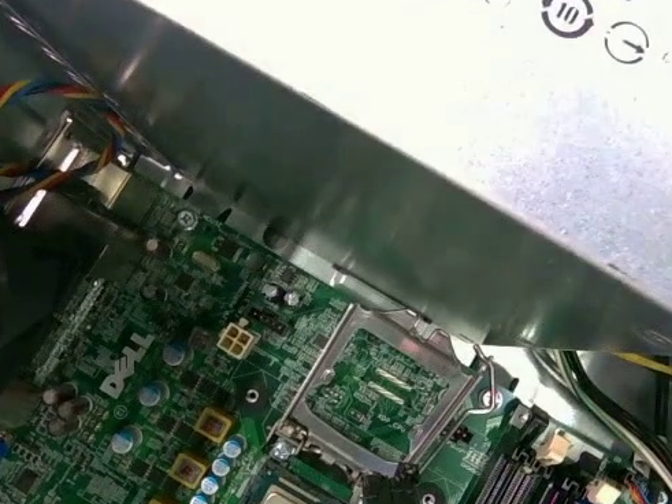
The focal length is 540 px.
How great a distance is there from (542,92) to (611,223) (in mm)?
18

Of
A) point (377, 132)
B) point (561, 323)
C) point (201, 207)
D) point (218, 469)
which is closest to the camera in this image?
point (377, 132)

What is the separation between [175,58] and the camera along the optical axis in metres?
0.084

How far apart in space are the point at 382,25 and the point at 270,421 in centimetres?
16.0

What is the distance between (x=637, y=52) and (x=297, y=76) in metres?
0.043

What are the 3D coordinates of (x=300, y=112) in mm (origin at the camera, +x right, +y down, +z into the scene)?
(-5, -19, 74)

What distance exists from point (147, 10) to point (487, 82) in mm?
44

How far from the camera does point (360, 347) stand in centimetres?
20.2

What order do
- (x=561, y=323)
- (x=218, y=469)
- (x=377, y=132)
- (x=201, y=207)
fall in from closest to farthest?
1. (x=377, y=132)
2. (x=561, y=323)
3. (x=218, y=469)
4. (x=201, y=207)

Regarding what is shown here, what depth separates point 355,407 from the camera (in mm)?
198

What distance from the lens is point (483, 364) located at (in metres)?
0.202

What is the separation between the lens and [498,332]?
149 mm

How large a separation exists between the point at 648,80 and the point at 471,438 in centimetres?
15.7

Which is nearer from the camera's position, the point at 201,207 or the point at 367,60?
the point at 367,60

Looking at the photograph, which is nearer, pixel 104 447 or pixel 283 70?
pixel 283 70

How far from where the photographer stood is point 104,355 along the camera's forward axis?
0.202 metres

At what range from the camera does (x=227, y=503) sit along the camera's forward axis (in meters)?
0.191

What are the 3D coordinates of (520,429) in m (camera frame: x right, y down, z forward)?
(0.068, 0.066, 0.194)

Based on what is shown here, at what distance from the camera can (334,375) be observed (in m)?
0.200

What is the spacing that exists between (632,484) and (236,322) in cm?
15.4

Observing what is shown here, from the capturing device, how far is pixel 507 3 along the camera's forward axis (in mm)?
69

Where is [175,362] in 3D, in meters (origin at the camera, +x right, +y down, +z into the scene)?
(-0.057, 0.039, 0.193)
